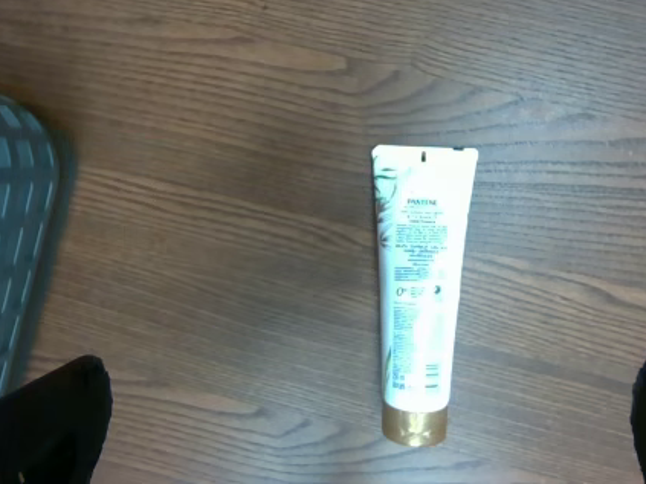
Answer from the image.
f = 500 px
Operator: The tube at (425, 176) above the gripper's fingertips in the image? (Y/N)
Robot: Y.
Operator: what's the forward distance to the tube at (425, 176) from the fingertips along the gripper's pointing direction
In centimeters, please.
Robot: 26.8 centimeters from the fingertips.
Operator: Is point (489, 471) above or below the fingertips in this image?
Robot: Point (489, 471) appears below the fingertips in the image.
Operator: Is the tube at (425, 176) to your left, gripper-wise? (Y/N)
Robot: N.
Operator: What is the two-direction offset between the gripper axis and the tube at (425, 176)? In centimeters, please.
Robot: Go 4.4 centimeters to the right and 6.5 centimeters down.
